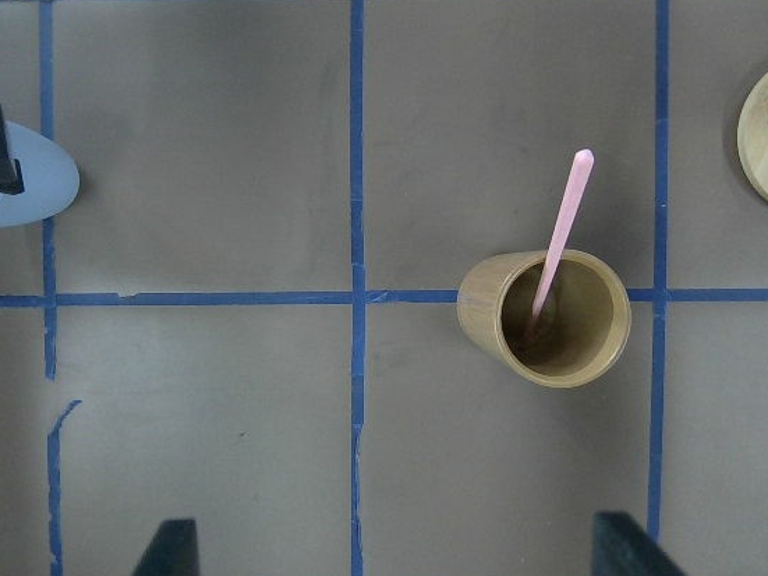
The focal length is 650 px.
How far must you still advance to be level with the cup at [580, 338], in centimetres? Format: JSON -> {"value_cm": 27.9}
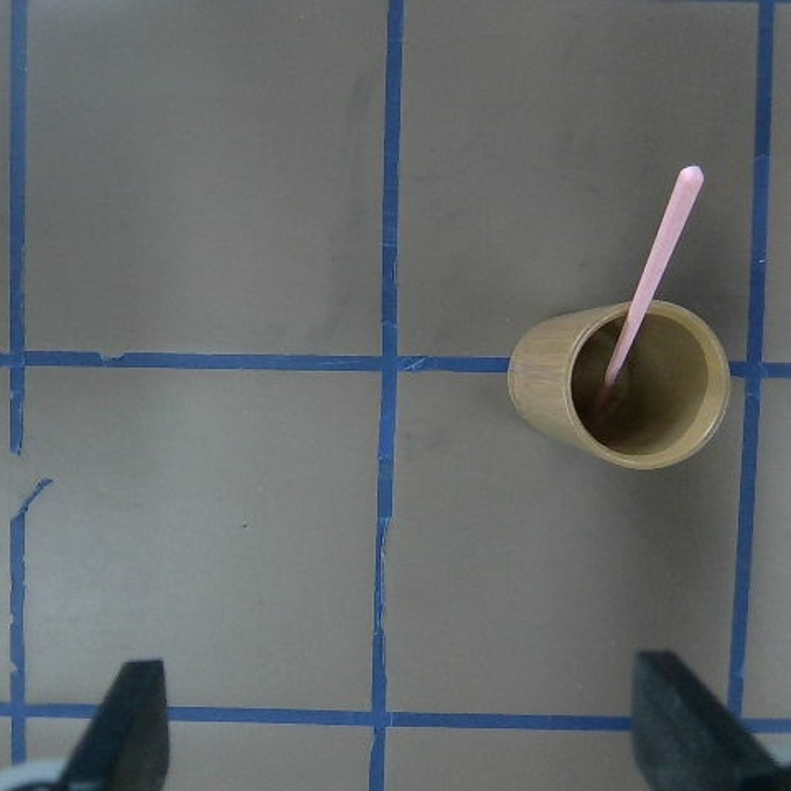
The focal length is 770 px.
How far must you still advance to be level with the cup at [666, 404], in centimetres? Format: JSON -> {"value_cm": 27.1}
